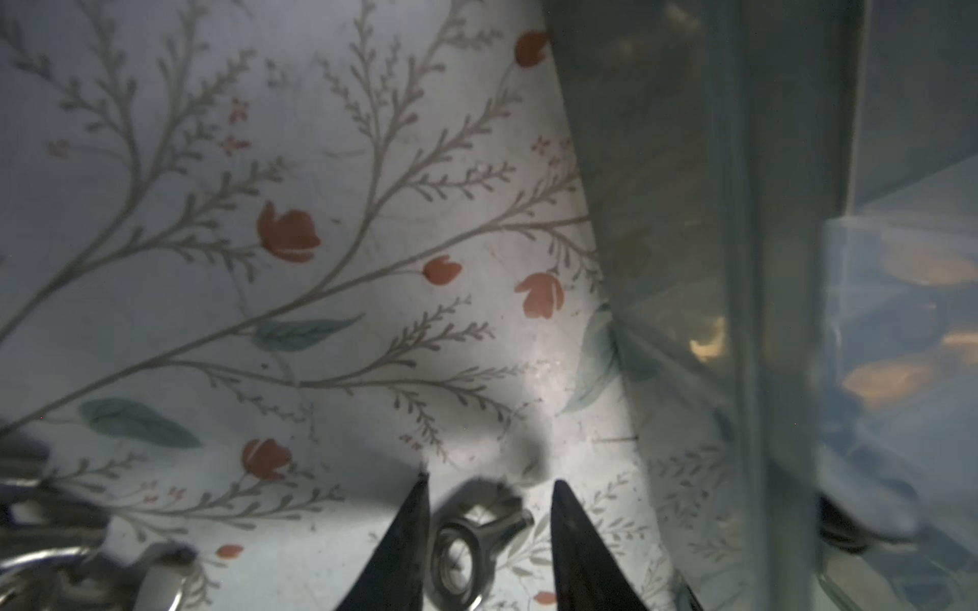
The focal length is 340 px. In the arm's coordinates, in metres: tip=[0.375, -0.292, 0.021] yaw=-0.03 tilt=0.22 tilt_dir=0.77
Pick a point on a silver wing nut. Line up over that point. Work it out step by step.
Silver wing nut: at (460, 550)
Where the gripper would land: (483, 488)
Gap right in the picture ≈ -0.007 m
Gap up in the picture ≈ -0.021 m
Picture right, in the arm's axes = (cos(yaw), sin(yaw)) = (cos(-0.03), sin(-0.03)) = (1.000, -0.030)
Picture up, in the arm's axes = (-sin(yaw), cos(yaw)) = (0.030, 1.000)
Move = gap right · picture right + gap up · picture up = -0.007 · (1.000, -0.030) + (-0.021) · (0.030, 1.000) = (-0.008, -0.021) m
Goal = tip + move = (0.375, -0.292) + (-0.008, -0.021) = (0.367, -0.313) m
Length of the move = √((-0.008)² + (-0.021)²) = 0.022 m
Already lined up (within 0.02 m)? 0.022 ≥ 0.02, so no
